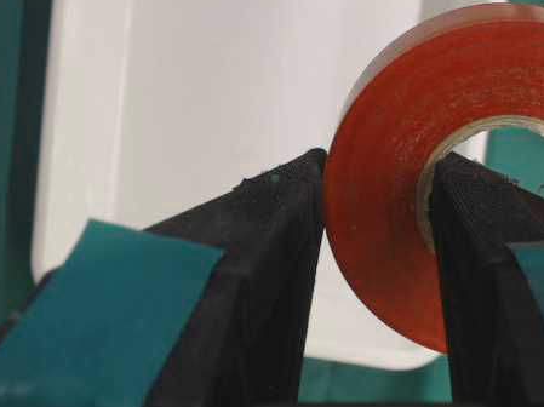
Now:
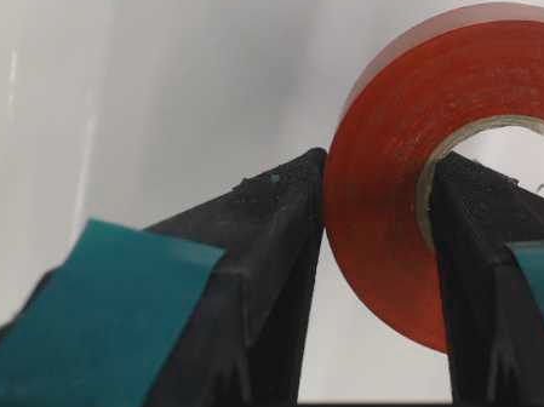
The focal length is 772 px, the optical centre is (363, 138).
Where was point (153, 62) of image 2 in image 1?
[150, 71]
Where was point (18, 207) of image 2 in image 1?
[88, 148]
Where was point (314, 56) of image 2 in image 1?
[232, 60]
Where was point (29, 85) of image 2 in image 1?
[90, 85]
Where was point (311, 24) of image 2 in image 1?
[229, 44]
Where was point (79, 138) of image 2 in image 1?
[115, 114]
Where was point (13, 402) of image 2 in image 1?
on the gripper
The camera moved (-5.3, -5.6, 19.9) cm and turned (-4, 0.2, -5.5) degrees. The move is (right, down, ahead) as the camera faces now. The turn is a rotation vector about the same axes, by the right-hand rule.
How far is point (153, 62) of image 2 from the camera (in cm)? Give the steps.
In image 1: (150, 71)
Lens distortion: small
Corrected for the turn = (150, 71) rotated by (4, -0.2, 5.5) degrees = (155, -4)
Disparity in y = -4 − 62 = -66 px
Pixels from centre = -4 − 138 = -142 px
Depth = (focal length × move down − pixels from centre × move ahead) / disparity = (772 × (-5.6) − (-142) × 19.9) / (-66) = (-4323.2 − (-2825.8)) / (-66) = -1497.4 / (-66) = 22.7 cm
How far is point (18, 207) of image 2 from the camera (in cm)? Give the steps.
In image 1: (88, 148)
Lens distortion: small
Corrected for the turn = (88, 148) rotated by (4, -0.2, 5.5) degrees = (87, 67)
Disparity in y = 67 − 207 = -140 px
Pixels from centre = 67 − 138 = -71 px
Depth = (focal length × move down − pixels from centre × move ahead) / disparity = (772 × (-5.6) − (-71) × 19.9) / (-140) = (-4323.2 − (-1412.9)) / (-140) = -2910.3 / (-140) = 20.8 cm
